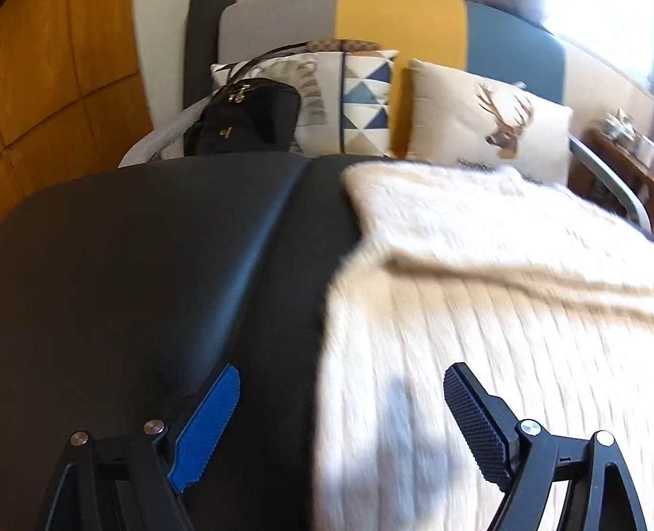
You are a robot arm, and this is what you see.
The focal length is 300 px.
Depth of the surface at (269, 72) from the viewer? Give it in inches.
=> 25.5
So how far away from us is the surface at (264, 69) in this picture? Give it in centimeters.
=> 65.0
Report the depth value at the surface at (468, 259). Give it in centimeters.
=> 18.0
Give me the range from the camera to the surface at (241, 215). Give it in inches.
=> 11.3
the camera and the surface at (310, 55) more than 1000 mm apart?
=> no
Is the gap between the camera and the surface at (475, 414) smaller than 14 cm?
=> yes
